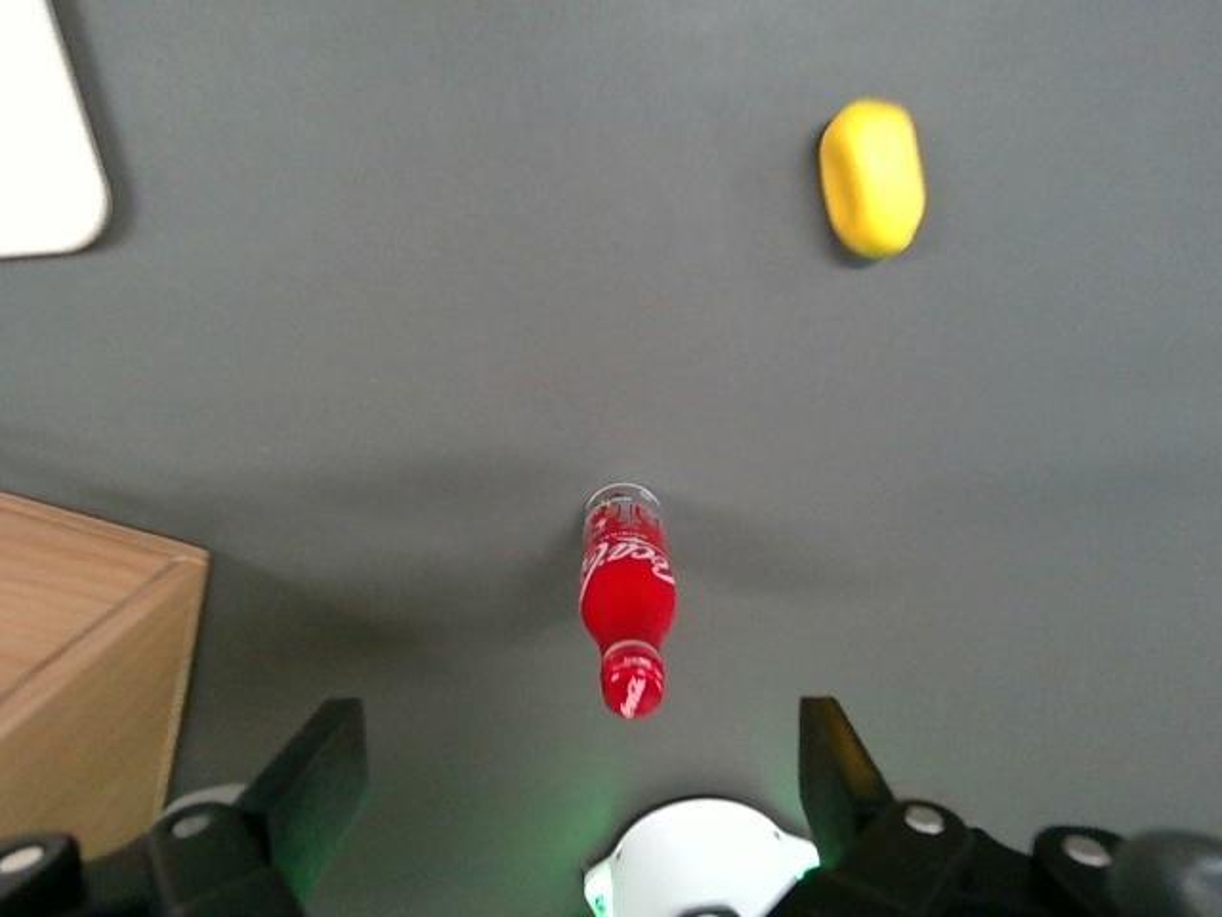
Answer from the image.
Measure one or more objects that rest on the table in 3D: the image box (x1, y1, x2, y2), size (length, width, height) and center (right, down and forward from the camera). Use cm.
red soda bottle: [579, 483, 676, 718], [4.4, 3.9, 18.7], [0.6, 5.6, 39.3] cm
yellow object: [819, 99, 926, 260], [8.1, 4.7, 3.7], [14.3, -15.5, 40.8] cm

